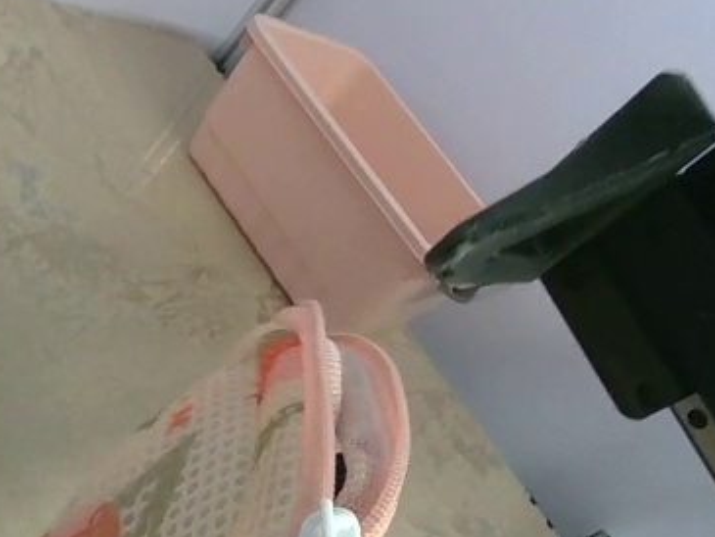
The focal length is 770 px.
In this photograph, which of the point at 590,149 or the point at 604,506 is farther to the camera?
the point at 604,506

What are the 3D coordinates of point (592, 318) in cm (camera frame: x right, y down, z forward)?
(6.6, 1.4, 21.9)

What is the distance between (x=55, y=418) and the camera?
16.96 inches

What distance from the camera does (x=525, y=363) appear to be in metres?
0.852

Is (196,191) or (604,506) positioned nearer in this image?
(196,191)

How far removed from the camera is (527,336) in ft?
2.790

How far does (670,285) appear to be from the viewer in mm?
207

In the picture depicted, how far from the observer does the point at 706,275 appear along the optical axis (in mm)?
200

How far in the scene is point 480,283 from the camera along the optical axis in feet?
0.619

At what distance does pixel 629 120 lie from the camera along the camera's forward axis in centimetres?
18.1

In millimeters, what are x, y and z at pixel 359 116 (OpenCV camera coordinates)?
(1, -161, 840)

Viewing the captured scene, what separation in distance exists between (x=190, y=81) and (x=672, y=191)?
0.730 meters

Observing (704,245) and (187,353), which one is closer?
(704,245)

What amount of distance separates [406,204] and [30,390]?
1.560ft

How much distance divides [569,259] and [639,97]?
54mm

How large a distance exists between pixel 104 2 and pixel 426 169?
375 mm

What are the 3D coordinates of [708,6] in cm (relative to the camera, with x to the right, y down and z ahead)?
(32.8, -24.4, 75.1)

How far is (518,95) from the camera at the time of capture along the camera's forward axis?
2.760ft

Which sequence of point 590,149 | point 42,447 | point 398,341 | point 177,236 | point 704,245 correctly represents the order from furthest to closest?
point 398,341 → point 177,236 → point 42,447 → point 704,245 → point 590,149

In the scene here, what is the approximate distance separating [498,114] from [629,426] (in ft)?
1.187

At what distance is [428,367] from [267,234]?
0.782 ft

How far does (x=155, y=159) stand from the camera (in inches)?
27.38

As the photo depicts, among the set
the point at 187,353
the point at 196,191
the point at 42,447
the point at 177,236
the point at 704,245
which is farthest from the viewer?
the point at 196,191
